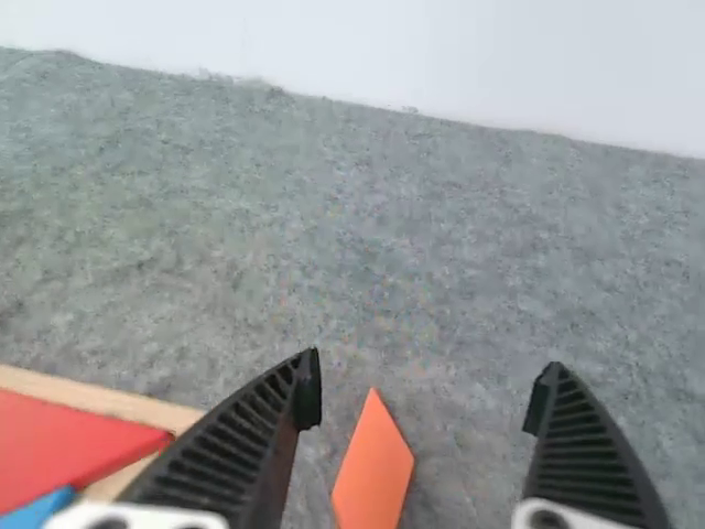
From the viewpoint of this photo, pixel (290, 146) is 39.3 cm away.
The scene depth at pixel (571, 87) is 42.5 cm.
Pixel (98, 33) has a depth from the camera of 49.5 cm.
Between pixel (371, 30) and pixel (320, 209), the one closer to the camera is pixel (320, 209).
The segment joining pixel (98, 33) and pixel (371, 30) has a length of 27.4 cm.
From the lens, pixel (229, 293) is about 28.7 cm away.
Pixel (248, 38) appears at a camera distance of 46.4 cm.
